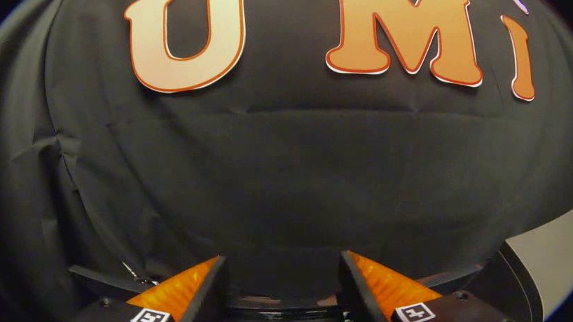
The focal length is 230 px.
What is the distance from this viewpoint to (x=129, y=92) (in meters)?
0.399

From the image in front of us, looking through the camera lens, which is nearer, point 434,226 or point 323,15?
point 323,15

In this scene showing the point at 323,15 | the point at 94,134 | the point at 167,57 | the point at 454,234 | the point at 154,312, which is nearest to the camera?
the point at 154,312

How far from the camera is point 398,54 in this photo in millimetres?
326

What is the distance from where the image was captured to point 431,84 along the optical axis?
0.348 metres

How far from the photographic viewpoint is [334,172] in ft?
1.436

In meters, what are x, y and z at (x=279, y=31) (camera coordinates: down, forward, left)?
(-0.259, 0.331, 0.011)

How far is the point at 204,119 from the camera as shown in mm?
413

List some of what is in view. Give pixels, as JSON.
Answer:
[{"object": "raised lid", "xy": [557, 253]}]

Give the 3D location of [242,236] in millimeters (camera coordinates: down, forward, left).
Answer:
(214, 524, 108)

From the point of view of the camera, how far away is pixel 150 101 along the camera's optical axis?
40.6cm

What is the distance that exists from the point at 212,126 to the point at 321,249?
0.416 meters

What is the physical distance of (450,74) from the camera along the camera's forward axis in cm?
33.0

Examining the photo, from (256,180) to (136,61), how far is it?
0.410 meters

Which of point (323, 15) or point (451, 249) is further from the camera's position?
point (451, 249)

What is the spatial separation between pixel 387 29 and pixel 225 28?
0.292 m

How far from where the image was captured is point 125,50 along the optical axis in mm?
355

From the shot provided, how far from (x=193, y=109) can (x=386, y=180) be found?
42.3 centimetres
